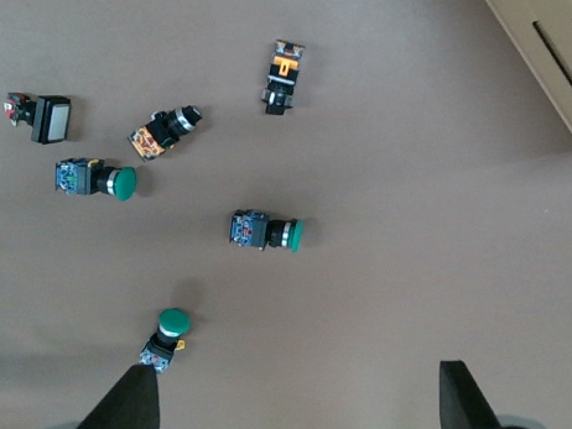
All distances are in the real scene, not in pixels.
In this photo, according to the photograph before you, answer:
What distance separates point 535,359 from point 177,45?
579 mm

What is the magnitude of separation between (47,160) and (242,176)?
0.730 feet

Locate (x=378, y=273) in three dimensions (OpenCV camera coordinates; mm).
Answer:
(113, 72, 580)

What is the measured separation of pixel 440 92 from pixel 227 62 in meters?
0.233

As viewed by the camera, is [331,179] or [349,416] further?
[349,416]

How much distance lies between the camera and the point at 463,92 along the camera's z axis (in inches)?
19.76

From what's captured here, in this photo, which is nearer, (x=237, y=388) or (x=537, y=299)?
(x=537, y=299)

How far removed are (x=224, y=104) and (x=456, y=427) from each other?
0.454 m

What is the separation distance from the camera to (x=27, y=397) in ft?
2.226

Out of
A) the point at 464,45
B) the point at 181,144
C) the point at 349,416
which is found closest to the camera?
the point at 464,45

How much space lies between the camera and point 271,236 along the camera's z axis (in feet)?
1.806

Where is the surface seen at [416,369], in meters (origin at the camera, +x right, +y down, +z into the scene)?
(0.170, 0.201, 0.617)

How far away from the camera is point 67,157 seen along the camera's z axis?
1.858 feet

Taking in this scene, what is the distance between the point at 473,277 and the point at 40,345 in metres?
0.557

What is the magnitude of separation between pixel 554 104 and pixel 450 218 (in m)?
0.170

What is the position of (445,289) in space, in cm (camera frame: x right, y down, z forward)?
(19.6, 9.3, 57.9)

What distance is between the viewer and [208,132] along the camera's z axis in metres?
0.542

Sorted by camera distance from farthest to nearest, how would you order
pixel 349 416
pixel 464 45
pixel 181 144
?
pixel 349 416 > pixel 181 144 > pixel 464 45

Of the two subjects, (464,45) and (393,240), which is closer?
(464,45)

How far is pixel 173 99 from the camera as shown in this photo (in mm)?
534

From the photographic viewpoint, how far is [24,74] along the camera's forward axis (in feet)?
1.771

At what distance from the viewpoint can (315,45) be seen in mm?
501

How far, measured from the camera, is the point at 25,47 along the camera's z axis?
0.530 m
